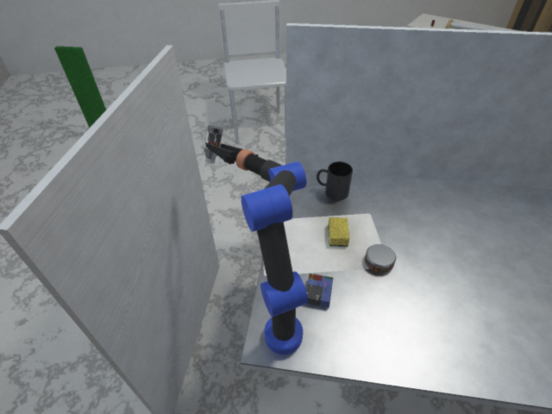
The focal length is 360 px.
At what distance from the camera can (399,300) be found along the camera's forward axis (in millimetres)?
969

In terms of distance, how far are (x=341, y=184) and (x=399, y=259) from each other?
0.30m

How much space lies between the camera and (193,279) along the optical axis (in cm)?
152.9

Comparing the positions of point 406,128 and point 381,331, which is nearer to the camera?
point 381,331

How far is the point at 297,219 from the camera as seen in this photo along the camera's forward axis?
1186mm

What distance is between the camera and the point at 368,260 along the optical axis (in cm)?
102.7

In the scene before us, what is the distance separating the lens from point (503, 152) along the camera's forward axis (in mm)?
1399

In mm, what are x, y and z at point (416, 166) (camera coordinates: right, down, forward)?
(584, -167, 1506)

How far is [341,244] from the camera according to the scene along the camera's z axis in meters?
1.09

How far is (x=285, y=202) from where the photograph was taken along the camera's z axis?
2.176ft

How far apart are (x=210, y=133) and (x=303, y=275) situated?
49.3cm

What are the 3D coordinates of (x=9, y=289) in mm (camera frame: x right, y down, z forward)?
(-1372, 423, 1855)

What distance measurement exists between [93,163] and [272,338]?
22.40 inches

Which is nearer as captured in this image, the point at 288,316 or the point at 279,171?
the point at 288,316

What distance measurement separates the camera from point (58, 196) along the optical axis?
0.69 m

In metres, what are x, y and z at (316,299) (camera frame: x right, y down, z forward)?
(0.105, 0.242, 0.944)

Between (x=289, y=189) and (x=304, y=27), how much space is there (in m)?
0.68

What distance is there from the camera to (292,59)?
1.27m

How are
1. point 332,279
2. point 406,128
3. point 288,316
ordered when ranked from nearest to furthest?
point 288,316 → point 332,279 → point 406,128

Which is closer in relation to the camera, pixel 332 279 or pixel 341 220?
pixel 332 279

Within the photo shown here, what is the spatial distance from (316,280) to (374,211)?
0.36 meters

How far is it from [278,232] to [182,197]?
0.73 meters

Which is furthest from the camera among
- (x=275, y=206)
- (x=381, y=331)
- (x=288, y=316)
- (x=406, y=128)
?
(x=406, y=128)
